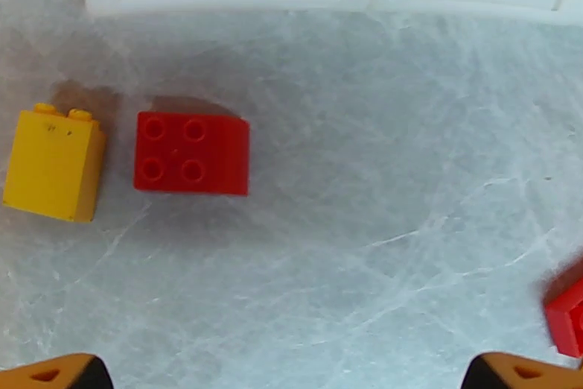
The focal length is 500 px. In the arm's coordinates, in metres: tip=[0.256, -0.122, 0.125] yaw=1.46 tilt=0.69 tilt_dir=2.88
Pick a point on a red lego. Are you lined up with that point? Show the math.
Red lego: at (190, 153)
Going straight down, the gripper lands at: (214, 291)
Gap right in the picture ≈ -0.010 m
Gap up in the picture ≈ 0.057 m
Picture right, in the arm's axes = (cos(yaw), sin(yaw)) = (cos(1.46), sin(1.46)) = (0.111, 0.994)
Picture up, in the arm's axes = (-sin(yaw), cos(yaw)) = (-0.994, 0.111)
Move = gap right · picture right + gap up · picture up = -0.010 · (0.111, 0.994) + 0.057 · (-0.994, 0.111) = (-0.058, -0.004) m
Goal = tip + move = (0.256, -0.122) + (-0.058, -0.004) = (0.198, -0.126) m
Distance to move = √((-0.058)² + (-0.004)²) = 0.058 m
Lined up (within 0.02 m)? 0.058 ≥ 0.02, so no
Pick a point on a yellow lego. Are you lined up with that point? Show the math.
Yellow lego: at (53, 163)
Going straight down, the gripper lands at: (214, 291)
Gap right in the picture ≈ -0.064 m
Gap up in the picture ≈ 0.050 m
Picture right, in the arm's axes = (cos(yaw), sin(yaw)) = (cos(1.46), sin(1.46)) = (0.111, 0.994)
Picture up, in the arm's axes = (-sin(yaw), cos(yaw)) = (-0.994, 0.111)
Move = gap right · picture right + gap up · picture up = -0.064 · (0.111, 0.994) + 0.050 · (-0.994, 0.111) = (-0.057, -0.058) m
Goal = tip + move = (0.256, -0.122) + (-0.057, -0.058) = (0.199, -0.180) m
Distance to move = √((-0.057)² + (-0.058)²) = 0.081 m
Lined up (within 0.02 m)? 0.081 ≥ 0.02, so no
